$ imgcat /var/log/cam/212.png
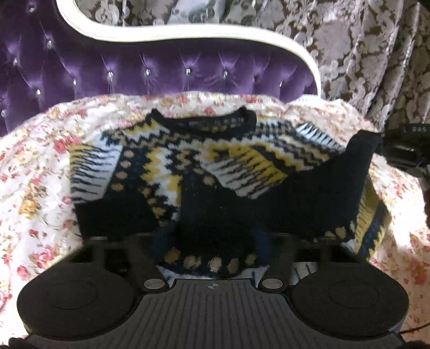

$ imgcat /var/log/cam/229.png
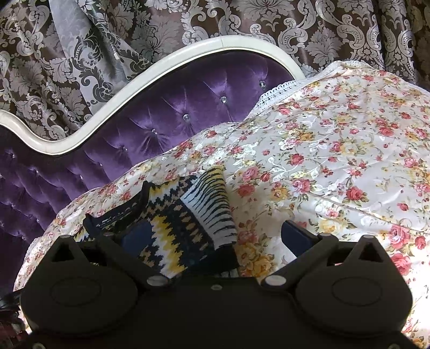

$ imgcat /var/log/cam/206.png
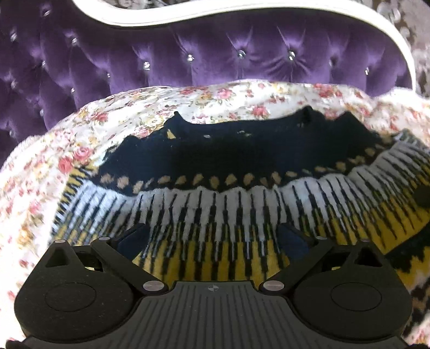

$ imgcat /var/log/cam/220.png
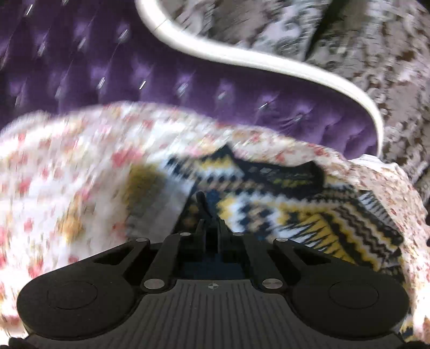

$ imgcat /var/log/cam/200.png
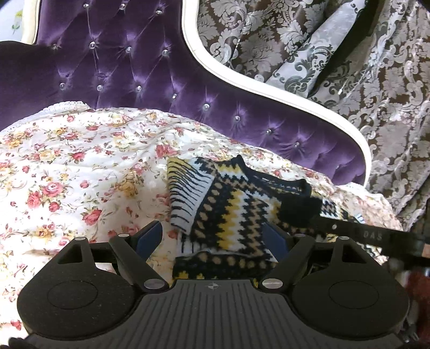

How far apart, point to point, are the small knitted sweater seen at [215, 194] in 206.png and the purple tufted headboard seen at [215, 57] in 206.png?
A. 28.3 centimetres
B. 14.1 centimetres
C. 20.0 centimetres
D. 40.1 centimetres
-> A.
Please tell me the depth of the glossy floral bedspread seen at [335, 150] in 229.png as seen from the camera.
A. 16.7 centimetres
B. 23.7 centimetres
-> B.
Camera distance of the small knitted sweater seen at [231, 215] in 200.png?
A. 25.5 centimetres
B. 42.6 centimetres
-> A.
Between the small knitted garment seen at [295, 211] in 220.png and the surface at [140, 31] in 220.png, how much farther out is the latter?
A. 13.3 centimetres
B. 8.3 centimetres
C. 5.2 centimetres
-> B.
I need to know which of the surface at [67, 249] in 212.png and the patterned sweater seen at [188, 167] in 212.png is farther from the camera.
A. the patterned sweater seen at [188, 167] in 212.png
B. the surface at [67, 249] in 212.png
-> A.
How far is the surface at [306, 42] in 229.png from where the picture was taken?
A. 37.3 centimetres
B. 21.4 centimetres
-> A.
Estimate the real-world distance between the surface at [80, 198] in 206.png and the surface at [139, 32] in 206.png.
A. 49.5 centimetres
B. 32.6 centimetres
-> B.
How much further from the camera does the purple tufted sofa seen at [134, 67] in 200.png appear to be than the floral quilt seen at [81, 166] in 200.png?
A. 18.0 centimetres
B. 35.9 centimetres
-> A.
